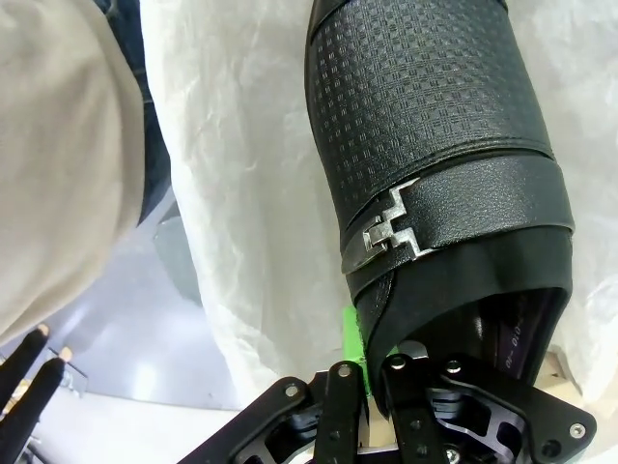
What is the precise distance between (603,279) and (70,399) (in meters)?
2.899

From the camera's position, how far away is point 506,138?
9.1 centimetres

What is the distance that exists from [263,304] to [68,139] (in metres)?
0.192

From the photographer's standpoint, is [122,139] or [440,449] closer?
[440,449]

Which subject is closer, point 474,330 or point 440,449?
point 440,449

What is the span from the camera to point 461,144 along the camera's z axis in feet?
0.309

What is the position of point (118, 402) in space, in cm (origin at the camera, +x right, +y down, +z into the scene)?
(-124.0, 106.4, 185.4)

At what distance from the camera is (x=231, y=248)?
148mm

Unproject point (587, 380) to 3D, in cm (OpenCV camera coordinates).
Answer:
(17.8, 9.2, 16.1)

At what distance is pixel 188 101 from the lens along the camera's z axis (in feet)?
0.404

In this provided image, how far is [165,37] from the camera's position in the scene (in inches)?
4.36

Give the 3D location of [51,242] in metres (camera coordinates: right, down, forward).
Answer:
(-0.199, 0.004, 0.219)

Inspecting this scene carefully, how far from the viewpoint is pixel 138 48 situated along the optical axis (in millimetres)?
267

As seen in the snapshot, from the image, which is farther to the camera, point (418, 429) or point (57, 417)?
point (57, 417)

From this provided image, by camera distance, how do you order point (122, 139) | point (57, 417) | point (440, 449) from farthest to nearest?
point (57, 417), point (122, 139), point (440, 449)

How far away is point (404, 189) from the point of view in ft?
0.335

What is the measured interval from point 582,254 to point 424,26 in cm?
15.4

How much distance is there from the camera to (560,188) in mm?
92

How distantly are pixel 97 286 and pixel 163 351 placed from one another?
18.04 inches

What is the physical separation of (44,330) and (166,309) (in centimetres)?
101.1

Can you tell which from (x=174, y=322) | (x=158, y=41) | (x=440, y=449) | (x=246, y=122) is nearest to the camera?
(x=440, y=449)

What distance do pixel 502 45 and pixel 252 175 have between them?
0.125 meters

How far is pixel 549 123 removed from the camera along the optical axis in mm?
160
